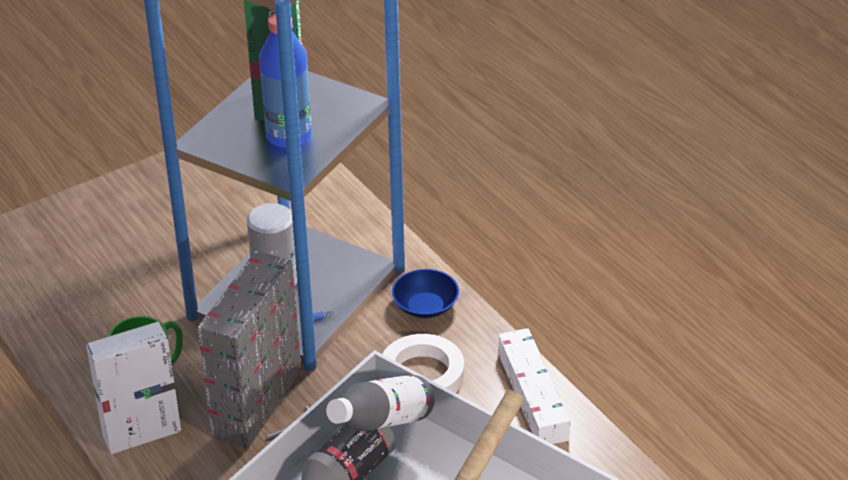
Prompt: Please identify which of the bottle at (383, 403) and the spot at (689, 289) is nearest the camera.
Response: The bottle at (383, 403).

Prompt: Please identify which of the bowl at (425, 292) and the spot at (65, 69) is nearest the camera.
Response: The bowl at (425, 292).

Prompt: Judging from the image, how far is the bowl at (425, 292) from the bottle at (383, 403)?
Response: ~0.40 metres

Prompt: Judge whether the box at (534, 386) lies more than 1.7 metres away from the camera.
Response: Yep

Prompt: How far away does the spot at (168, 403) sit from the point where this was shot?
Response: That's 2.40 metres.

